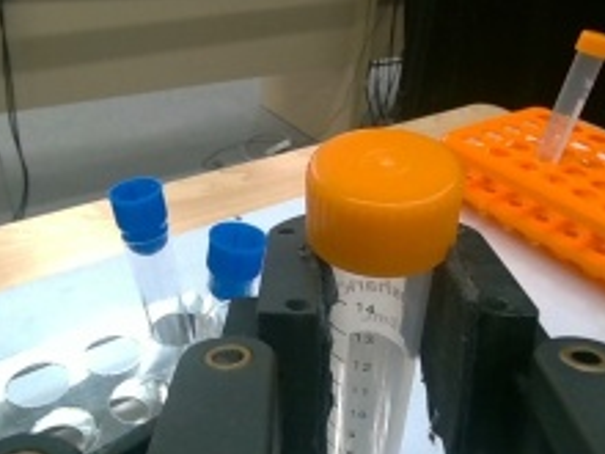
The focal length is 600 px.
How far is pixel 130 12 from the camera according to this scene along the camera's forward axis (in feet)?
4.76

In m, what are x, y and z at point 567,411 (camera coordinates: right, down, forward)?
(0.029, 0.020, 0.063)

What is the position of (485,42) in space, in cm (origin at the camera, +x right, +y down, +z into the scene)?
(42.6, -42.8, 140.5)

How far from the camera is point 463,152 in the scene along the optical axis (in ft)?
1.37

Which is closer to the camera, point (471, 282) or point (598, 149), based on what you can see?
point (471, 282)

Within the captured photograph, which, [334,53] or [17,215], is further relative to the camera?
[334,53]

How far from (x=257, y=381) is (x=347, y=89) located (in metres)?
1.88

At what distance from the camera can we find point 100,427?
6.57 inches

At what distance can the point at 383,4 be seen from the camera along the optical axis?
5.794 feet

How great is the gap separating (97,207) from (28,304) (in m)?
0.14

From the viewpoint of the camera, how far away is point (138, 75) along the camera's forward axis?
5.043 feet

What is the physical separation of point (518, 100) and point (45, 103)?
1.11 meters

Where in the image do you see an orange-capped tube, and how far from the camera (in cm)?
(372,342), 9.6 cm

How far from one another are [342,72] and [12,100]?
3.126ft

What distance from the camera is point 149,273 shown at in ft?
0.62

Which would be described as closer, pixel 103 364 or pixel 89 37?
pixel 103 364

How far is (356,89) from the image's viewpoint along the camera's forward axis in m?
1.88

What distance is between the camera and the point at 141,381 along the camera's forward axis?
18.3cm
